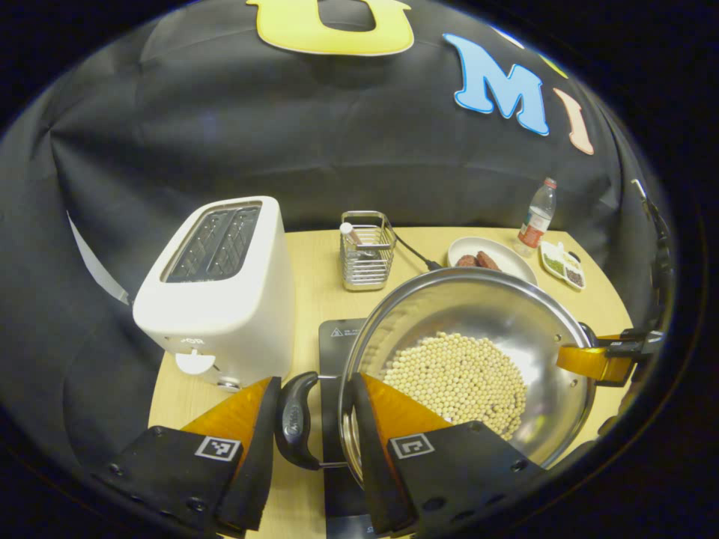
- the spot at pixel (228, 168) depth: 36.3cm
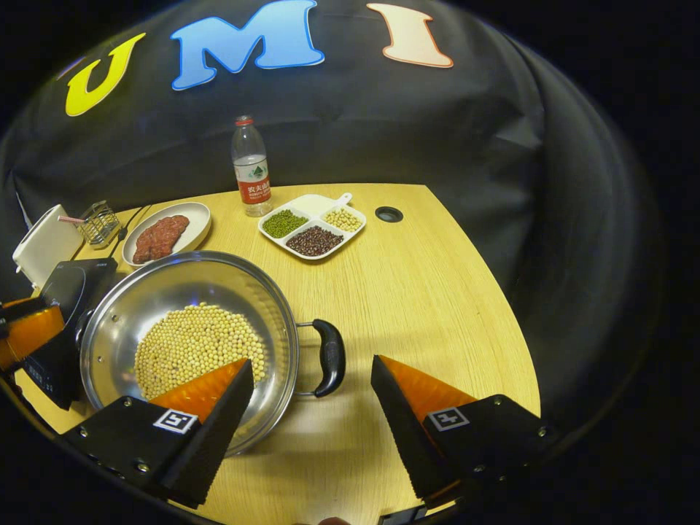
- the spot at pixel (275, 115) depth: 39.6cm
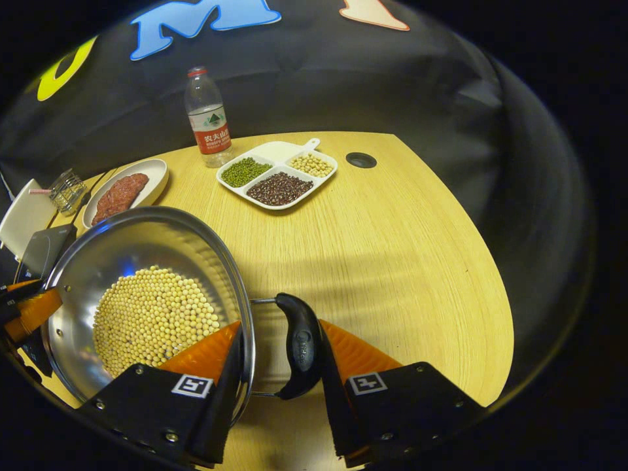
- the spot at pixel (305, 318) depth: 11.9cm
